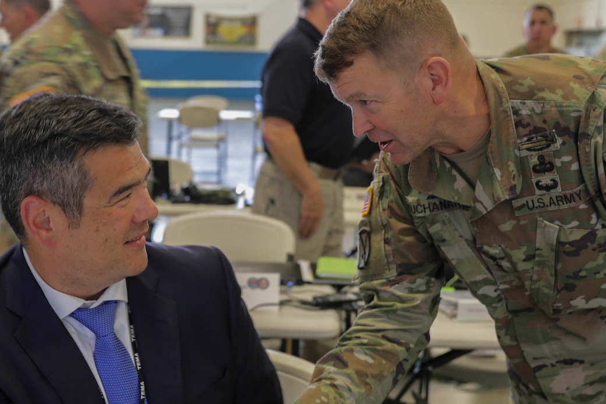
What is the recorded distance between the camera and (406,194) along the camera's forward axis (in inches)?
57.0

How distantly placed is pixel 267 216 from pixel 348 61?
6.68 ft

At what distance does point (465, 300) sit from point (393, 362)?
0.93 meters

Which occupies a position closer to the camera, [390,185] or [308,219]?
[390,185]

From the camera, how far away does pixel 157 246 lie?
1493mm

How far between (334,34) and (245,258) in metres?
1.81

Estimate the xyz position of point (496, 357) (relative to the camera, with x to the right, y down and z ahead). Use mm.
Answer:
(709, 570, 2771)

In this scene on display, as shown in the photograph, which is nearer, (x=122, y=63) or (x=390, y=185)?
(x=390, y=185)

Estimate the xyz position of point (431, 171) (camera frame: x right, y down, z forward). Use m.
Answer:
(0.23, -0.05, 1.39)

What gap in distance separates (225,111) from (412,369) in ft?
21.3

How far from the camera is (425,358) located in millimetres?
2732

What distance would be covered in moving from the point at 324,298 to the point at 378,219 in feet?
3.09

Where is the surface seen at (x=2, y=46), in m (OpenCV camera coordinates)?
(-4.83, -2.49, 12.58)

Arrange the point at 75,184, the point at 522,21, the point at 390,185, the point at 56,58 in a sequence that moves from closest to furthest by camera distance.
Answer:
1. the point at 75,184
2. the point at 390,185
3. the point at 56,58
4. the point at 522,21

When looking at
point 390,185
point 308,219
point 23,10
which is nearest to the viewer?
point 390,185

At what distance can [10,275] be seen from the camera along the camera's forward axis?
1.32 metres

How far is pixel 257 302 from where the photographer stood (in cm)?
238

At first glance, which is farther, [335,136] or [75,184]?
[335,136]

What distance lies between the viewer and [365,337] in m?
1.47

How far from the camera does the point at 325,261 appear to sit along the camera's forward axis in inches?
108

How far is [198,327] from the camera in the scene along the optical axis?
1420mm

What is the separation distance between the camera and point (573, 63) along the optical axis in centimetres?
136

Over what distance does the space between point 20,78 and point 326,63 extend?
4.04ft
